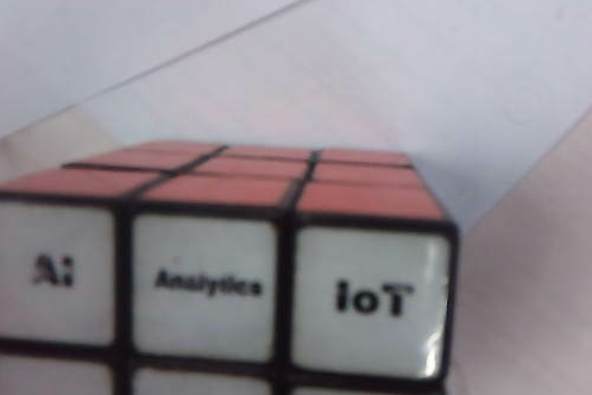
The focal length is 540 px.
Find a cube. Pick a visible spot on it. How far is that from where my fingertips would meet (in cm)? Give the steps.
Where the fingertips would meet: pixel (240, 369), depth: about 9.6 cm
Cube: pixel (48, 229), depth: about 6.2 cm
Ahead = object depth - fingertip depth = 6.2 - 9.6 = -3.4 cm
Right of the fingertips: about -1.9 cm
Down from the fingertips: about -2.9 cm
Distance = sqrt(ahead^2 + right^2 + down^2) = sqrt((-3.4)^2 + (-1.9)^2 + (-2.9)^2) = 4.9 cm
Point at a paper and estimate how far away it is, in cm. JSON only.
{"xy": [470, 50], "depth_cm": 11.0}
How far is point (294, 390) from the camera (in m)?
0.062
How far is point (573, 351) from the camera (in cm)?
11.6
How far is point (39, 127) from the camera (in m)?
0.128
